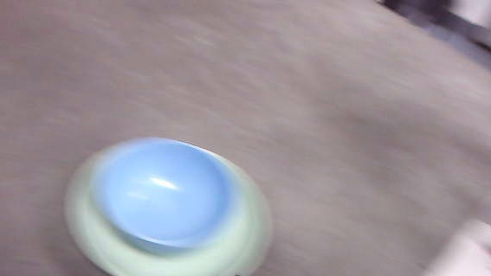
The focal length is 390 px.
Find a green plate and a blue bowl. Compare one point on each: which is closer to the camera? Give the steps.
Green plate: at (181, 273), depth ≈ 39.8 cm
Blue bowl: at (164, 191), depth ≈ 46.2 cm
Compare the depths: 39.8 < 46.2
Closer: green plate
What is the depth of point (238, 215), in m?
0.46
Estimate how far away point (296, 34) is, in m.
0.79
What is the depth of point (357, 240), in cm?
47.6
